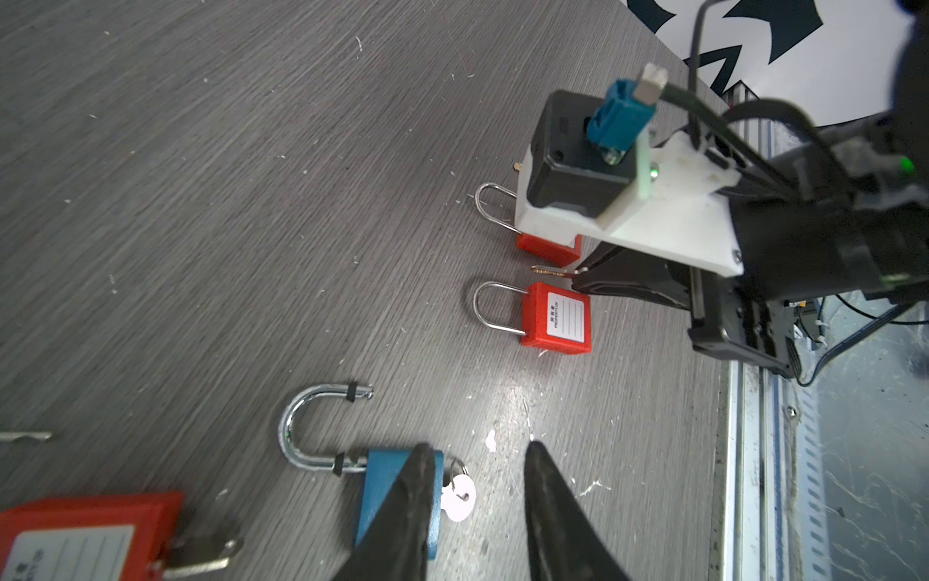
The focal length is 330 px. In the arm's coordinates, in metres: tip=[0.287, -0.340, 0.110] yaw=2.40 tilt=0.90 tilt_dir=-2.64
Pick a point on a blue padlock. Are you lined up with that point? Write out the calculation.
Blue padlock: pixel (382, 463)
Where the gripper would land if it went straight down: (409, 440)
Offset right in the image: about -0.016 m
Offset up in the image: about -0.008 m
Image right, in the arm's axes = (cos(yaw), sin(yaw)) = (cos(2.40), sin(2.40)) = (-0.737, 0.675)
Image up, in the arm's axes = (-sin(yaw), cos(yaw)) = (-0.675, -0.737)
Move = offset right * image right + offset up * image up = -0.016 * (-0.737, 0.675) + (-0.008) * (-0.675, -0.737) = (0.017, -0.005) m
Goal = tip + move = (0.287, -0.340) + (0.017, -0.005) = (0.304, -0.345) m
Distance to move = sqrt(0.017^2 + (-0.005)^2) = 0.018 m
Lined up (within 0.02 m)? 0.018 < 0.02, so yes
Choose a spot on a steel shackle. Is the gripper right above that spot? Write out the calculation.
Steel shackle: pixel (340, 465)
Where the gripper would land if it went straight down: (409, 440)
Offset right in the image: about -0.035 m
Offset up in the image: about -0.008 m
Image right, in the arm's axes = (cos(yaw), sin(yaw)) = (cos(2.40), sin(2.40)) = (-0.737, 0.675)
Image up, in the arm's axes = (-sin(yaw), cos(yaw)) = (-0.675, -0.737)
Move = offset right * image right + offset up * image up = -0.035 * (-0.737, 0.675) + (-0.008) * (-0.675, -0.737) = (0.031, -0.018) m
Goal = tip + move = (0.287, -0.340) + (0.031, -0.018) = (0.318, -0.358) m
Distance to move = sqrt(0.031^2 + (-0.018)^2) = 0.036 m
Lined up (within 0.02 m)? 0.036 >= 0.02, so no
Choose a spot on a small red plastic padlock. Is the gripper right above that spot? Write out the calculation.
Small red plastic padlock: pixel (556, 309)
Where the gripper would land if it went straight down: (409, 440)
Offset right in the image: about 0.090 m
Offset up in the image: about 0.073 m
Image right, in the arm's axes = (cos(yaw), sin(yaw)) = (cos(2.40), sin(2.40)) = (-0.737, 0.675)
Image up, in the arm's axes = (-sin(yaw), cos(yaw)) = (-0.675, -0.737)
Move = offset right * image right + offset up * image up = 0.090 * (-0.737, 0.675) + 0.073 * (-0.675, -0.737) = (-0.116, 0.007) m
Goal = tip + move = (0.287, -0.340) + (-0.116, 0.007) = (0.171, -0.333) m
Distance to move = sqrt((-0.116)^2 + 0.007^2) = 0.116 m
Lined up (within 0.02 m)? 0.116 >= 0.02, so no
